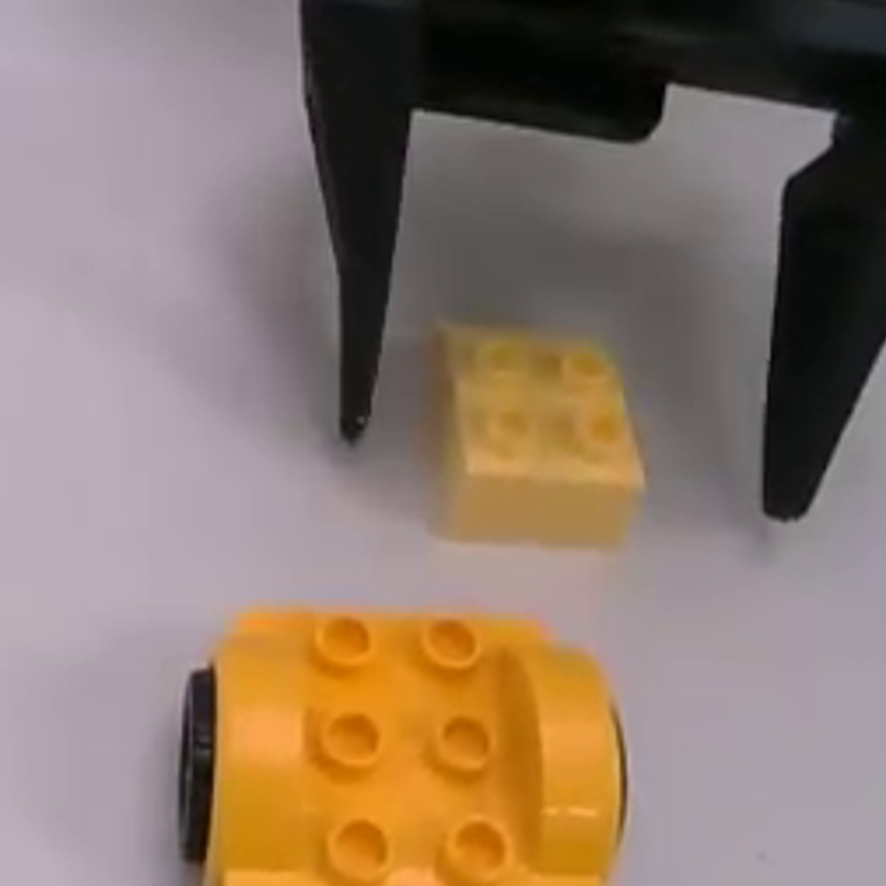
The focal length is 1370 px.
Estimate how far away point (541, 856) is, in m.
0.182
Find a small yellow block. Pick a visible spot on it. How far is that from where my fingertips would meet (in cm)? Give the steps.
Where the fingertips would meet: pixel (296, 870), depth ≈ 9.5 cm
Small yellow block: pixel (544, 450), depth ≈ 24.0 cm
Forward = object depth − fingertip depth = 24.0 − 9.5 = 14.5 cm
Right of the fingertips ≈ 4.4 cm
Down from the fingertips ≈ -2.1 cm
Distance = √(forward² + right² + down²) = √(14.5² + 4.4² + (-2.1)²) = 15.3 cm
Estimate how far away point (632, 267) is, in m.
0.308
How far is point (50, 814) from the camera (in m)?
0.202
